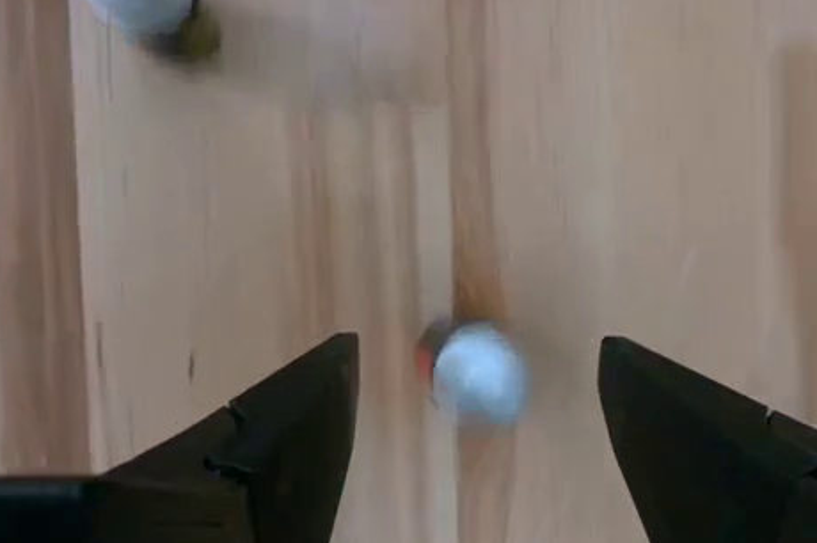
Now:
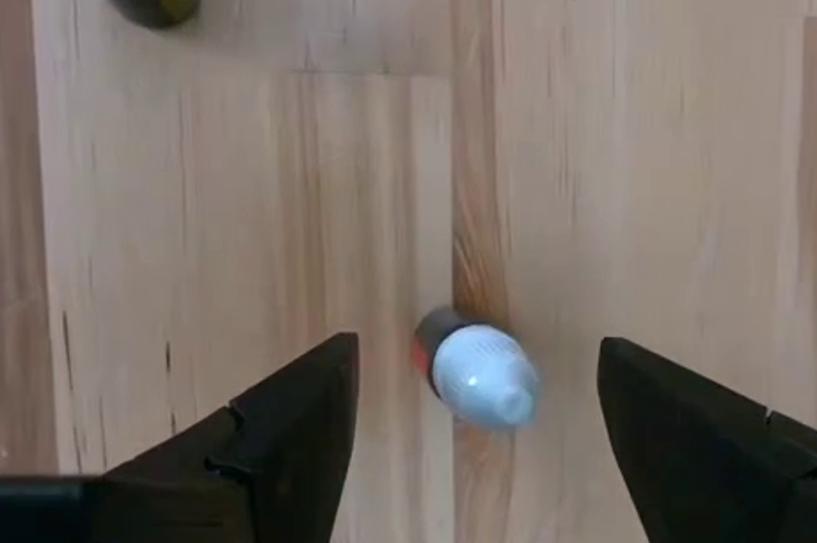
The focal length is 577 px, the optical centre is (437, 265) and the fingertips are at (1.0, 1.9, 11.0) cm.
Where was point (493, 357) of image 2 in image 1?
[490, 362]
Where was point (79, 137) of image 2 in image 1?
[111, 168]
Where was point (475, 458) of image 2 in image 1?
[476, 462]
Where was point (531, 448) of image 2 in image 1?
[530, 450]
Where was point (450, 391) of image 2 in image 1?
[450, 396]
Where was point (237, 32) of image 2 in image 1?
[254, 70]
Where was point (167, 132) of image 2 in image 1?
[191, 161]
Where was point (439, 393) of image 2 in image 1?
[440, 398]
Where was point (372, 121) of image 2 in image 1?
[376, 145]
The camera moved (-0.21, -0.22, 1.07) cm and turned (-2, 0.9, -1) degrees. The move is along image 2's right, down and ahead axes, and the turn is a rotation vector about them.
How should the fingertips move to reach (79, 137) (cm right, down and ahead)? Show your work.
Match in image 1: (111, 168)
Lens distortion: small
With the camera's turn undone = (111, 168) rotated by (2, -0.9, 1) degrees = (99, 140)
Disparity in x = 99 - 79 = 20 px
Pixels from centre = 99 - 437 = -338 px
Depth = (focal length * move right - pixels from centre * move ahead) / disparity = (577 * (-0.21) - (-338) * 1.07) / 20 = (-121.17 - (-361.66)) / 20 = 240.49 / 20 = 12.0 cm
Right of the camera = (x - centre x) * depth / focal length = (79 - 437) * 12.0 / 577 = -7.4 cm
Down from the camera = (y - centre y) * depth / focal length = (137 - 265) * 12.0 / 577 = -2.7 cm
From the fingertips = (right, down, depth) - fingertips = (-7.4, -2.7, 12.0) - (1.0, 1.9, 11.0) = (-8.4, -4.6, 1.0) cm
Between the fingers? no
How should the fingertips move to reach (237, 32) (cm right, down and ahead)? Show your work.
Match in image 1: (254, 70)
Lens distortion: small, but the shift is too small to rely on once the turn is undone
Estimated depth ≈ 12.4 cm
Right of the camera = (x - centre x) * depth / focal length = (237 - 437) * 12.4 / 577 = -4.3 cm
Down from the camera = (y - centre y) * depth / focal length = (32 - 265) * 12.4 / 577 = -5.0 cm
From the fingertips = (right, down, depth) - fingertips = (-4.3, -5.0, 12.4) - (1.0, 1.9, 11.0) = (-5.3, -6.9, 1.4) cm
Between the fingers? no
